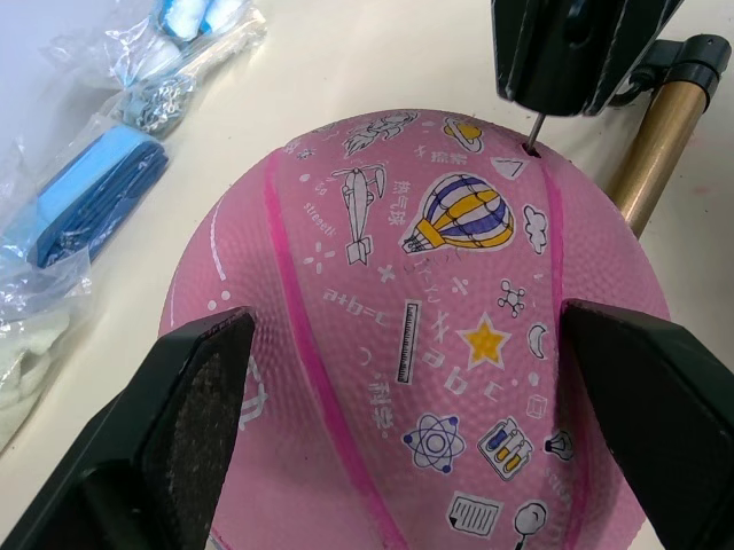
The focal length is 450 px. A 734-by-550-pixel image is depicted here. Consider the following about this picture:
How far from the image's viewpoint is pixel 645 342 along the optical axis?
0.074 m

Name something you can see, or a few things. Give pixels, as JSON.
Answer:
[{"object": "needle", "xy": [536, 131]}]

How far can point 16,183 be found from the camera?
1.722ft

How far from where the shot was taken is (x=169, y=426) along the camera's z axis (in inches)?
2.39

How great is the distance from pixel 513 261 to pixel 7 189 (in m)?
0.633

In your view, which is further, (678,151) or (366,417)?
(678,151)

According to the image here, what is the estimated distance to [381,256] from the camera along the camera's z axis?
0.094 metres

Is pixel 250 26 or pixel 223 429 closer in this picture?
pixel 223 429

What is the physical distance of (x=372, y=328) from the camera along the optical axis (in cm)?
9.0

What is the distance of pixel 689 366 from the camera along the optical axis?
6.8 cm

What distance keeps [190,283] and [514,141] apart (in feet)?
0.300

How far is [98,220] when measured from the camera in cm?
45.7

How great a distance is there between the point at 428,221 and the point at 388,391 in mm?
36

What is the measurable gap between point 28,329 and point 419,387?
41.0 cm

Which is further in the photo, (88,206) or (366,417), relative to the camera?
(88,206)

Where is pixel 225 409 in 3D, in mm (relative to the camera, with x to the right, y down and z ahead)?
(-27, 25, 85)

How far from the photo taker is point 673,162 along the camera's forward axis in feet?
0.797

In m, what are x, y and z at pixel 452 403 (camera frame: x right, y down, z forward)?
(0.016, 0.024, 0.084)
